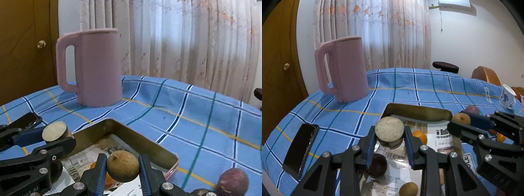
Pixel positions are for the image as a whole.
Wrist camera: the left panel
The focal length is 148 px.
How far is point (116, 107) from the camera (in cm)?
40.0
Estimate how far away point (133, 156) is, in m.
0.11
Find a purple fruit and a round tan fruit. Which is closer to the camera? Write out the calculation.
Purple fruit: pixel (233, 185), depth ~ 13.4 cm
Round tan fruit: pixel (123, 166), depth ~ 10.3 cm
Compare the depths: 10.3 < 13.4
Closer to the camera: round tan fruit
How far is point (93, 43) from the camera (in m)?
0.33
